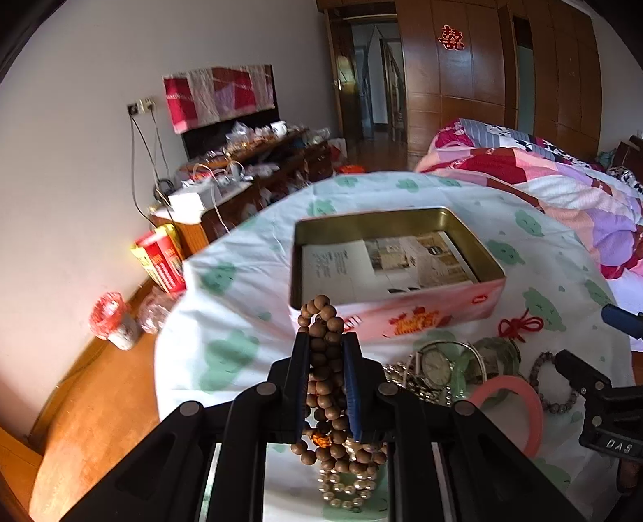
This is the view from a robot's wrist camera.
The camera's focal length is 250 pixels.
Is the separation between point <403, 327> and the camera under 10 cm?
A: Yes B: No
B

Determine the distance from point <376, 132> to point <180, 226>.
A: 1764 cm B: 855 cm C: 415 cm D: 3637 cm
C

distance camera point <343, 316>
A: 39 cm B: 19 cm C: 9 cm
B

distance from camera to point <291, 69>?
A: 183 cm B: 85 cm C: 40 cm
A

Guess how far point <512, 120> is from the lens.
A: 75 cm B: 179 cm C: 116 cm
B

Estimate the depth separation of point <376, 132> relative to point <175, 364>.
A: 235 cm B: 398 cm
B

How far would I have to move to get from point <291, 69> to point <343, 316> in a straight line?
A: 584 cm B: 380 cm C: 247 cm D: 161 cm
C

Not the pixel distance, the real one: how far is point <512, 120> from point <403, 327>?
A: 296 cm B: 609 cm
A

